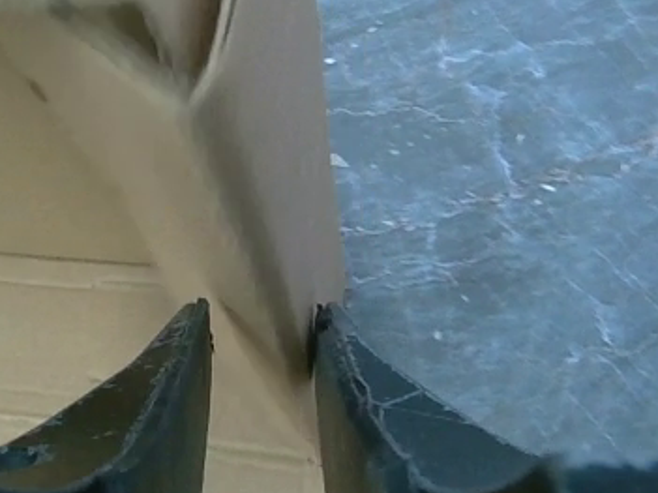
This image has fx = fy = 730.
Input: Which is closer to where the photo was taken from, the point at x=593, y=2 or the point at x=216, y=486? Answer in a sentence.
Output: Comparing the point at x=593, y=2 and the point at x=216, y=486, the smaller distance from the camera belongs to the point at x=216, y=486.
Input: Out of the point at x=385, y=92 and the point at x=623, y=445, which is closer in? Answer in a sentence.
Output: Of the point at x=385, y=92 and the point at x=623, y=445, the camera is closer to the point at x=623, y=445.
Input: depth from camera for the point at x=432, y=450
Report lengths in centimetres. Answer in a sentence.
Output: From the lens, the point at x=432, y=450 is about 7.8 centimeters away.
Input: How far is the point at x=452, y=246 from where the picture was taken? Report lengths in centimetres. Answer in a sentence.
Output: The camera is separated from the point at x=452, y=246 by 25.4 centimeters.
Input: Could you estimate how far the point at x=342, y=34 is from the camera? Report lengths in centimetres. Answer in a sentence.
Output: The z-distance from the camera to the point at x=342, y=34 is 29.5 centimeters.
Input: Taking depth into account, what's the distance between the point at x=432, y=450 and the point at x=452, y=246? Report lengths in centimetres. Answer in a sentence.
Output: In the real scene, the point at x=432, y=450 and the point at x=452, y=246 are separated by 18.0 centimeters, point to point.
